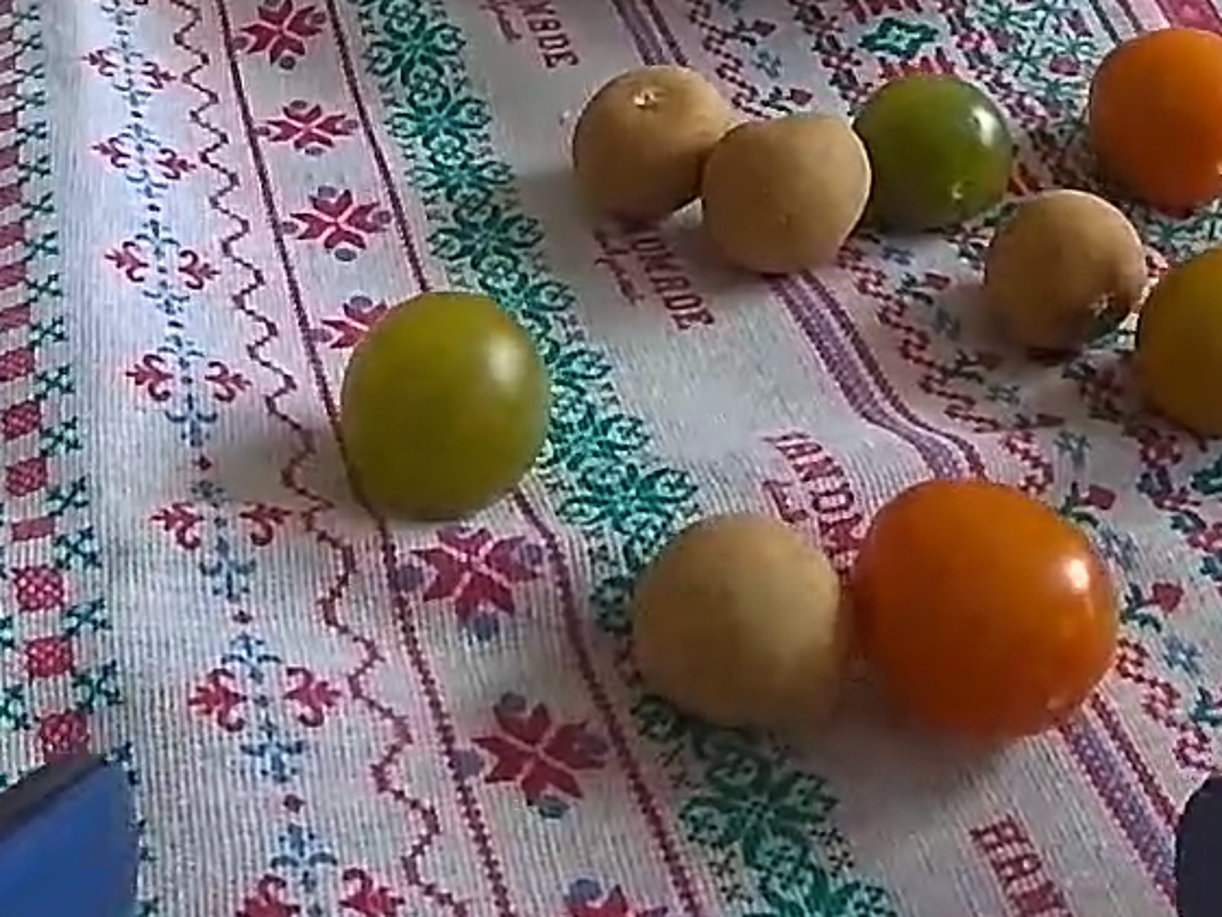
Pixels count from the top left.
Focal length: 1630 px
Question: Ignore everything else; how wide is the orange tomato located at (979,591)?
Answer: 2.9 centimetres

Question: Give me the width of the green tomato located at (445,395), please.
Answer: 2.7 centimetres

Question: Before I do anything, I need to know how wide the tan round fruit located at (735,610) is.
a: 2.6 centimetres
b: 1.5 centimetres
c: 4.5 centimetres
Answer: a

